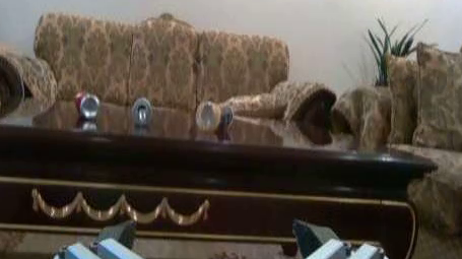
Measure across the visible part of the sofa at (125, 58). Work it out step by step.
Actual span ≈ 203.3 cm
Edges: (34, 51), (287, 71)
Span in pixels = √((287 − 34)² + (71 − 51)²) = 254 px
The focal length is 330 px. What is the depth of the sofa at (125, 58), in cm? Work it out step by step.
Distance = focal length × actual span ÷ span in pixels = 330 × 203.3 ÷ 254 = 264.1 cm
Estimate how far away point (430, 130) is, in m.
1.63
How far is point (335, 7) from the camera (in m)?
3.10
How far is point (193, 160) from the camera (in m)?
0.87
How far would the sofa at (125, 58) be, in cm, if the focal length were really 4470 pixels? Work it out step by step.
Distance = focal length × actual span ÷ span in pixels = 4470 × 203.3 ÷ 254 = 3577.8 cm
